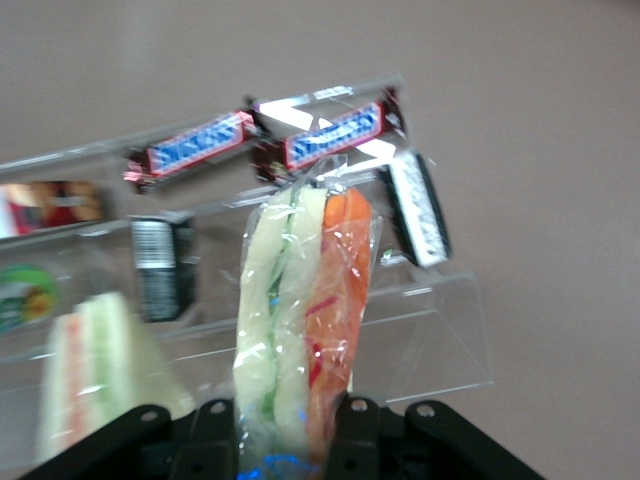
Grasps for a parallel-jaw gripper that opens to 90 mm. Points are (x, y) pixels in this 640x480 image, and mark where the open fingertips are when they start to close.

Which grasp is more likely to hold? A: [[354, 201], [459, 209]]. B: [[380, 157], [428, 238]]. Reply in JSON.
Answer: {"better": "A", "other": "finger_hits_object"}

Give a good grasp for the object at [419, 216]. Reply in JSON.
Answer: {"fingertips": [[372, 223], [444, 196]]}

